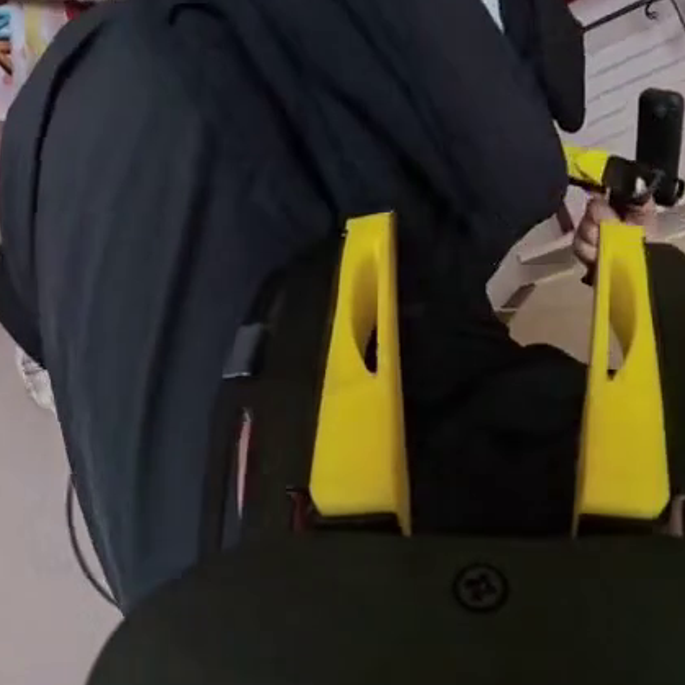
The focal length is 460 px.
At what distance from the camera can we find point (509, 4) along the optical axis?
0.653m

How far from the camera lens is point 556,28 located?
67.0cm

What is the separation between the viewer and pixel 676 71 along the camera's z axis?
1.702 meters

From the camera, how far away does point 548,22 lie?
649mm

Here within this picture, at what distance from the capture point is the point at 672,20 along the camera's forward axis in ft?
5.162

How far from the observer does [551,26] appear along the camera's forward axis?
0.654 meters

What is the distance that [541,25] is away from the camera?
0.637 m
